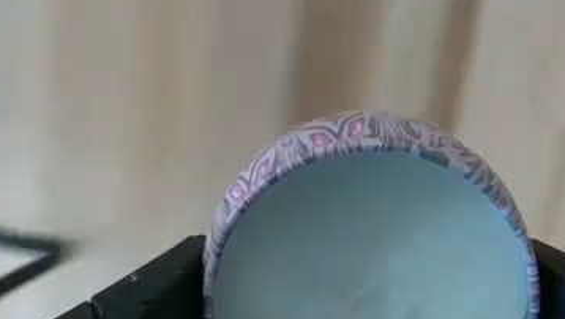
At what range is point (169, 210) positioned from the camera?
29.0 cm

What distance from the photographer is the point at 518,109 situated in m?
0.24

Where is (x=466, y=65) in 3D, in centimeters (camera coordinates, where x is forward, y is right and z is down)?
(24.6, 9.0, -4.6)

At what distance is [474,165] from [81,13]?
0.26m

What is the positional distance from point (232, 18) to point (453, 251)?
8.12 inches

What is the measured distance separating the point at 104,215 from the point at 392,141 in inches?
9.89

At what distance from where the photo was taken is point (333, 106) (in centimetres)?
26.3

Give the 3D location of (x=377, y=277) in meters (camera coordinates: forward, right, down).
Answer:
(0.092, 0.018, 0.022)

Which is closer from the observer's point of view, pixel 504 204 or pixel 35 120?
pixel 504 204

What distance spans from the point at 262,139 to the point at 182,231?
0.07 metres

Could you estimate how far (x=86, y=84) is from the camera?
0.944ft

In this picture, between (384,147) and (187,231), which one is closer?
(384,147)

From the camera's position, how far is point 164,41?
0.28 meters

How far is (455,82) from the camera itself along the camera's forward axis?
0.817 ft

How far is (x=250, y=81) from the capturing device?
0.27 metres

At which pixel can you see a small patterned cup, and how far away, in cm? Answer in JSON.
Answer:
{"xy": [370, 281], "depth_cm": 9.3}

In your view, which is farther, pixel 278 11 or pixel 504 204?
pixel 278 11

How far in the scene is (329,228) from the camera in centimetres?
9.0
